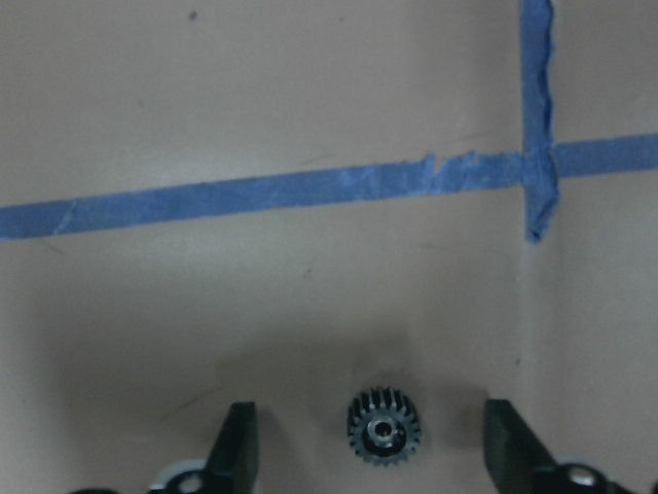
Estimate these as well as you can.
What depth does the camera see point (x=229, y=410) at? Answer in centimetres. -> Around 14.5 cm.
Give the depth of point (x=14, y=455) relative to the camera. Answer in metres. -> Around 0.154 m.
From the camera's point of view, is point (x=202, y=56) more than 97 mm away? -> Yes.
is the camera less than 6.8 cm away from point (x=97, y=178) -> No.
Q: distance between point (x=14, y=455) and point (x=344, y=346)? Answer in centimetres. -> Around 11.4 cm.
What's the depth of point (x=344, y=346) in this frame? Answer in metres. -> Around 0.146 m.
